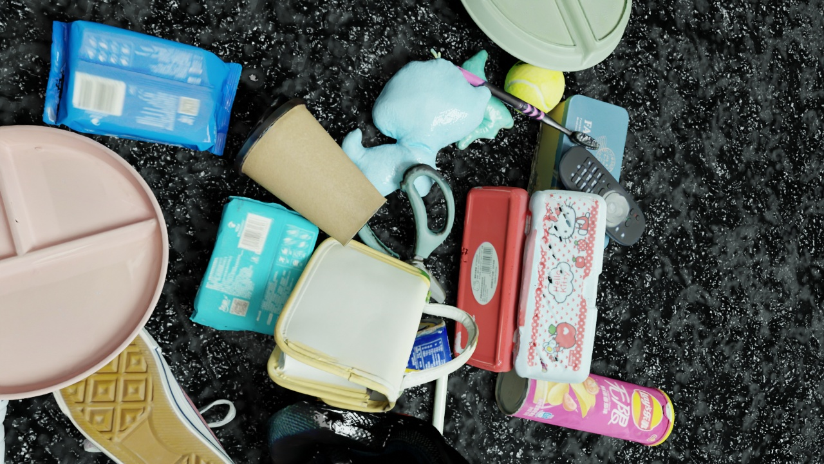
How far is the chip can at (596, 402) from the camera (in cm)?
70.3
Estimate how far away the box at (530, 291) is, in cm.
63.1
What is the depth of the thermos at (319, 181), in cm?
55.7
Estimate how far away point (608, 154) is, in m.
0.66
